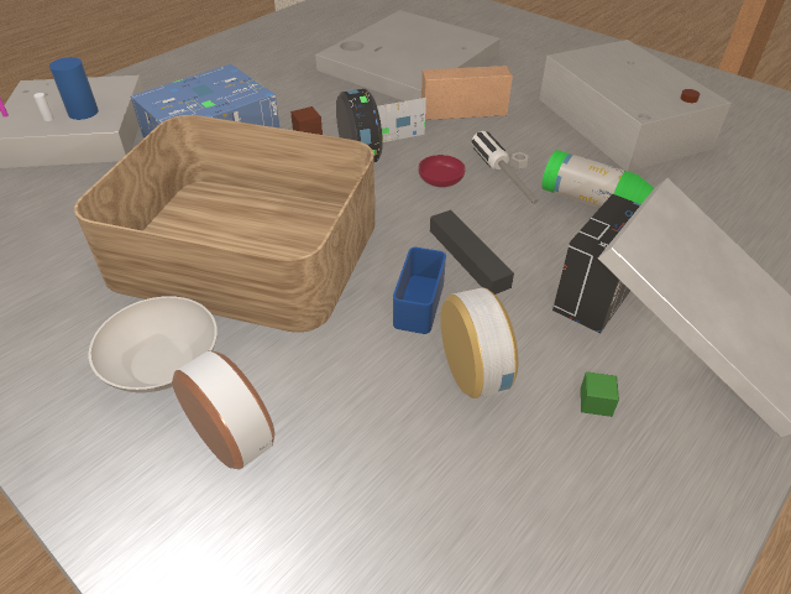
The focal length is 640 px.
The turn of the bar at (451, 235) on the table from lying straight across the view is 61 deg.
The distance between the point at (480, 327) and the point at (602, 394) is 11.6 centimetres.
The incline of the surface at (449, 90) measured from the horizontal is 90 deg.
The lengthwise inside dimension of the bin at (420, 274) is 7.1 centimetres.
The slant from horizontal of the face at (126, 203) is 90 deg.
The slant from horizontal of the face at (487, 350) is 49 deg.
